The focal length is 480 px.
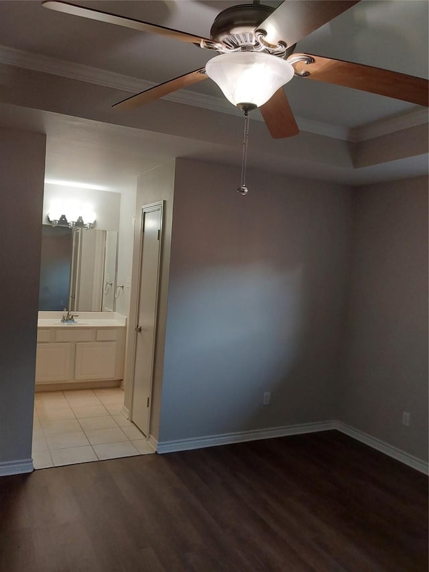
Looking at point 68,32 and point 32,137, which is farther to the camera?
point 32,137

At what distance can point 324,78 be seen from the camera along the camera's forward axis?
1.78 m

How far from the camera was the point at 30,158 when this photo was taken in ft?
10.4

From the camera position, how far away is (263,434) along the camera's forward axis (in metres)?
4.24

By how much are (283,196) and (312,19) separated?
2.84m

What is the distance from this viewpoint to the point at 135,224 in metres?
4.55

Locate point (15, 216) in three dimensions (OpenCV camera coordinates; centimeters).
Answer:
(-131, -46, 316)

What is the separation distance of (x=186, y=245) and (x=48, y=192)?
2493 mm

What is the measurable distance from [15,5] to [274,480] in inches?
127

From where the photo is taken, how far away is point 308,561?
252cm

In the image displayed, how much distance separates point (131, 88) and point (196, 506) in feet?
8.66

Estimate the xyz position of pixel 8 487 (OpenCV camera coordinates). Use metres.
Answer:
(-1.33, 1.30, 3.09)

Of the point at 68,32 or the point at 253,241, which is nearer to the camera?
the point at 68,32

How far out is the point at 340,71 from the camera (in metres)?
1.69

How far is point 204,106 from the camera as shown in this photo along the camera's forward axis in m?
3.20

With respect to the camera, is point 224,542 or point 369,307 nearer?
point 224,542

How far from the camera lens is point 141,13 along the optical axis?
2.15 meters

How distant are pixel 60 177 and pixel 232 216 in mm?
2116

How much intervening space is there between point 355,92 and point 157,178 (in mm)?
1751

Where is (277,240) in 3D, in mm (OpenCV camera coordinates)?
(553, -398, 4168)

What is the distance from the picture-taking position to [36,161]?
3193mm

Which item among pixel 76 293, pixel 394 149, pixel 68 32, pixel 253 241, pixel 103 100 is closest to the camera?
pixel 68 32

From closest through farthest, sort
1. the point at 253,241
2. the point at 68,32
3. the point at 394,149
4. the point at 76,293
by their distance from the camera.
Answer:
the point at 68,32 → the point at 394,149 → the point at 253,241 → the point at 76,293
